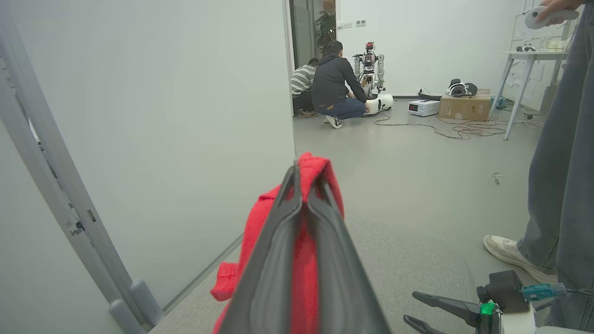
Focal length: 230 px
(1) How far from the camera would you say the point at [241, 115] is? [mm] Reply in plain English.
Solution: The camera sees the point at [241, 115] at a depth of 944 mm.
(2) Which of the point at [259, 121] and the white partition @ [162, 115] is at the front, depth-wise? Reply in plain English.
Solution: Of the point at [259, 121] and the white partition @ [162, 115], nearest the camera position is the white partition @ [162, 115].
(3) Work out which of the point at [163, 95] and the point at [80, 97] is closer to the camera. Reply in plain English.
Solution: Comparing how far the point at [163, 95] and the point at [80, 97] are from the camera, the nearer is the point at [80, 97].
